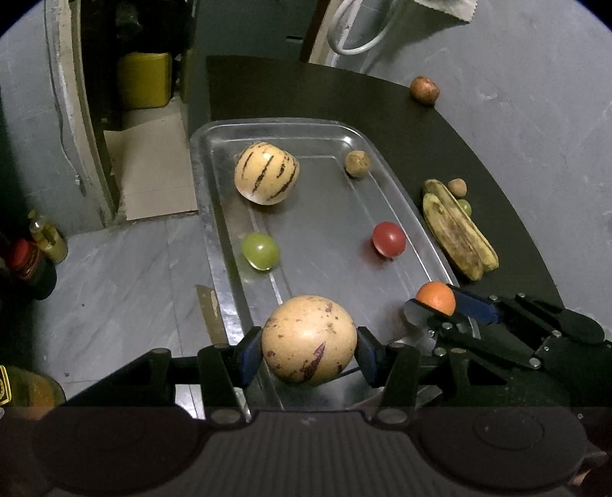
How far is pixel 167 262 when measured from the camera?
95.1 centimetres

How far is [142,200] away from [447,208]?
115.6 centimetres

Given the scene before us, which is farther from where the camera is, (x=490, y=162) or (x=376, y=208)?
(x=490, y=162)

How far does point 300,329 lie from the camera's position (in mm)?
129

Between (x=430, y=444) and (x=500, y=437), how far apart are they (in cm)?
1.7

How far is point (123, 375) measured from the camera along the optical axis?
0.239 ft

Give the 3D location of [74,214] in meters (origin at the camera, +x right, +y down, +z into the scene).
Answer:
(-0.885, -0.191, 0.783)

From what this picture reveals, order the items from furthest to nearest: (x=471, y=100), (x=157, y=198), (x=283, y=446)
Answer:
(x=157, y=198) > (x=471, y=100) > (x=283, y=446)

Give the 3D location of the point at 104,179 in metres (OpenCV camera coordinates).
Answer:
(-0.739, -0.306, 0.790)

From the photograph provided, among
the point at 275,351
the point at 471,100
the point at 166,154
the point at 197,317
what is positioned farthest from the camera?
the point at 166,154

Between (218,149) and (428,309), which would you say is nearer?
(428,309)

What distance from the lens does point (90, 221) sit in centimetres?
85.8

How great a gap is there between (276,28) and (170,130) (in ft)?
2.62

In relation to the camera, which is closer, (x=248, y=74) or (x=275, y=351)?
(x=275, y=351)

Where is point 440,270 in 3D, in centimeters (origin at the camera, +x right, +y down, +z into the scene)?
(12.3, 0.5, 24.5)

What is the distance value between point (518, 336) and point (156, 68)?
5.740ft

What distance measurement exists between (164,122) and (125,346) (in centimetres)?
121.5

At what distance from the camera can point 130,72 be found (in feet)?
3.40

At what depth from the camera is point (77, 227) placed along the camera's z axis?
0.84 metres

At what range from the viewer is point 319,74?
0.43 m

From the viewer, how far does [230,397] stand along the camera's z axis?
71 mm

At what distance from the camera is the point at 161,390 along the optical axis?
0.07 m

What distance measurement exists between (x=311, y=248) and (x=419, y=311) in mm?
100
